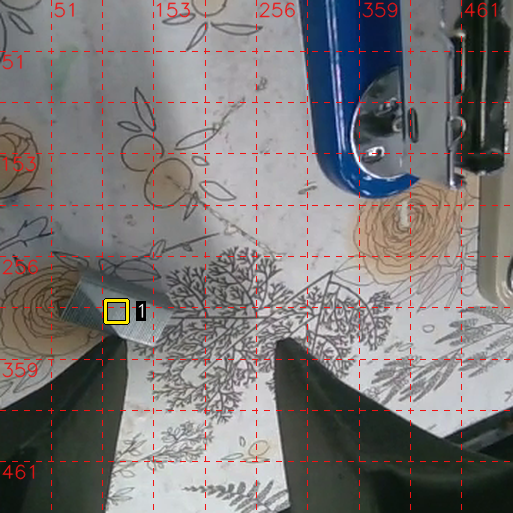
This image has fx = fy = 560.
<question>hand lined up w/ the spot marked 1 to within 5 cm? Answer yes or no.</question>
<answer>yes</answer>
